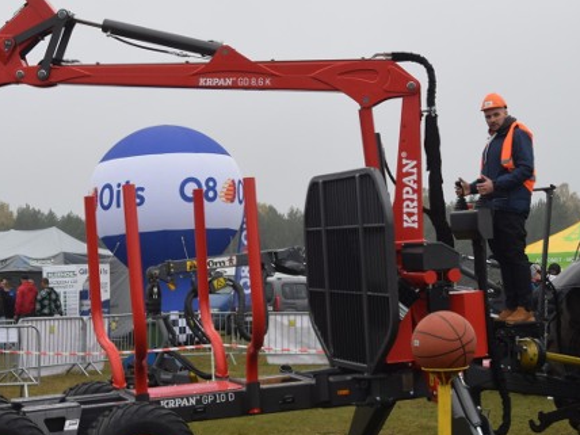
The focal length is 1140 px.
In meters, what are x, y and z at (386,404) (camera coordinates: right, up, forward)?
(0.74, -1.43, 8.74)

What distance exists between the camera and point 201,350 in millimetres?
16286

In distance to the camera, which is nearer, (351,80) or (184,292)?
(351,80)

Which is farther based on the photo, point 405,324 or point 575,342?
point 575,342

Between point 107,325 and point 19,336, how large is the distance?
2.33 m

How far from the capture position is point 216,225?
21.8 m

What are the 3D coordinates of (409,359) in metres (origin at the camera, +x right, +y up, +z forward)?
(0.85, -1.01, 8.11)

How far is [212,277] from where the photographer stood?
1573cm

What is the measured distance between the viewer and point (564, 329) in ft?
31.6

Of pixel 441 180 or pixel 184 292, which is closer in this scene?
pixel 441 180

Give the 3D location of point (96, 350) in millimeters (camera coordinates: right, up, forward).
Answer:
(-3236, -2226, 19092)

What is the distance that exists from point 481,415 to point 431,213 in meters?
1.60

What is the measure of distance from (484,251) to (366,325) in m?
1.00

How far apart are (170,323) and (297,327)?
427cm

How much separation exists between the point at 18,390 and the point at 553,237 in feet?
43.4

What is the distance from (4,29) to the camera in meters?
8.22

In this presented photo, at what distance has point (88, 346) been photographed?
18999 mm

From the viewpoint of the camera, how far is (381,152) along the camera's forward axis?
851 cm

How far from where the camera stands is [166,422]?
7493 mm

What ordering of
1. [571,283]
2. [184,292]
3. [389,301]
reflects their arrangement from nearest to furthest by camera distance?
1. [389,301]
2. [571,283]
3. [184,292]

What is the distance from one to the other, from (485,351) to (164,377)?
415 centimetres

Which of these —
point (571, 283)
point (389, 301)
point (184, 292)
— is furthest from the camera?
point (184, 292)

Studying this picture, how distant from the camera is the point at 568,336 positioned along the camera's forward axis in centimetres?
960
